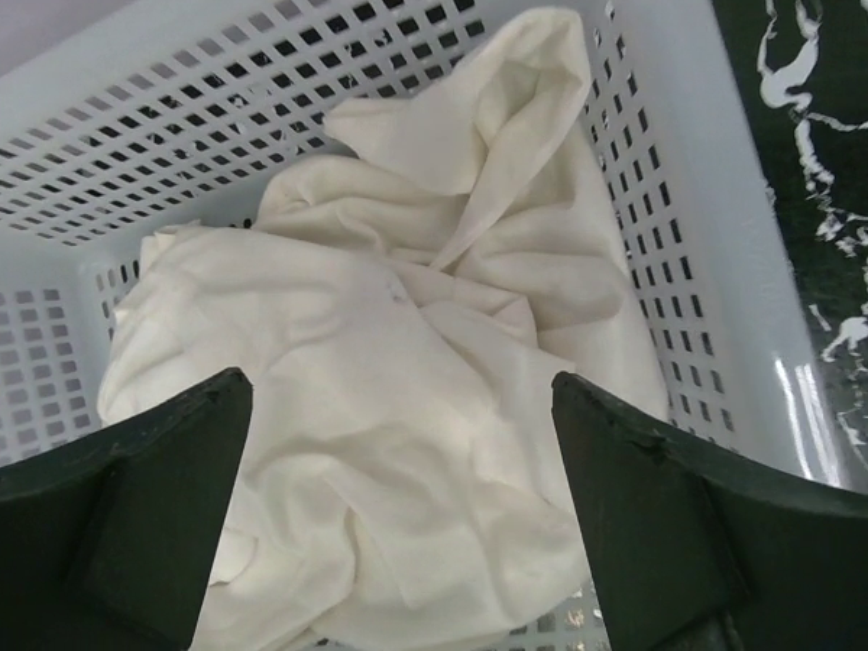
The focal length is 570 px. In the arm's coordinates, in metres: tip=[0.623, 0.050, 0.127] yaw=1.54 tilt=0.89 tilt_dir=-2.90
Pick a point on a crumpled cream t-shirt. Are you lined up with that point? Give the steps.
Crumpled cream t-shirt: at (423, 333)
Going straight down, the gripper lands at: (451, 361)
Offset right in the image ≈ -0.011 m
Offset up in the image ≈ 0.010 m
Image right, in the arm's axes = (cos(yaw), sin(yaw)) = (cos(1.54), sin(1.54)) = (0.031, 1.000)
Image up, in the arm's axes = (-sin(yaw), cos(yaw)) = (-1.000, 0.031)
Move = offset right × image right + offset up × image up = -0.011 × (0.031, 1.000) + 0.010 × (-1.000, 0.031) = (-0.010, -0.011) m
Target = tip + move = (0.623, 0.050) + (-0.010, -0.011) = (0.613, 0.039) m
Length of the move = √((-0.010)² + (-0.011)²) = 0.015 m
Lined up (within 0.02 m)? 0.015 < 0.02, so yes
